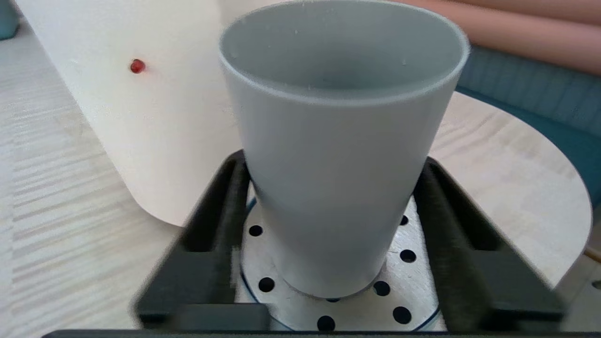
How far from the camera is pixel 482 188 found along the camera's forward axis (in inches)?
10.68

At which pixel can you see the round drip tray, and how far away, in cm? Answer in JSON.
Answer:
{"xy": [413, 281], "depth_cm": 16.9}

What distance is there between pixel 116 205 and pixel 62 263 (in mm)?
64

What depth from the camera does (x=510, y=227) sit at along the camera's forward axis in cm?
23.9

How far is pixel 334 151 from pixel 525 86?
107.1 cm

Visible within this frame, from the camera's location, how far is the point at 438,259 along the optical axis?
95 millimetres

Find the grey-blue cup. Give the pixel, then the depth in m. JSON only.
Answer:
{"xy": [338, 155], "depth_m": 0.079}

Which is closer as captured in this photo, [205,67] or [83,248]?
[205,67]

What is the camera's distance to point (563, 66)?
31.27 inches

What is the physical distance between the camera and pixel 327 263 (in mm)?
118

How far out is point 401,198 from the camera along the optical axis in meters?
0.10

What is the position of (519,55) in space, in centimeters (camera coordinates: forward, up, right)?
(85.2, 32.5, 61.8)

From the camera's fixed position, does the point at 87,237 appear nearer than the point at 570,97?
Yes

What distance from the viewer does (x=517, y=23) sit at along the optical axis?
0.80m

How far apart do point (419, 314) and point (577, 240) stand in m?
0.17

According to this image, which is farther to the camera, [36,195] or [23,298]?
[36,195]

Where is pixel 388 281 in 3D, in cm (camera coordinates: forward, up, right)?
(17.0, -6.2, 5.0)

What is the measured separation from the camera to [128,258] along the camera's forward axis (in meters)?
0.24

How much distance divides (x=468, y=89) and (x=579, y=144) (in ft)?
1.21
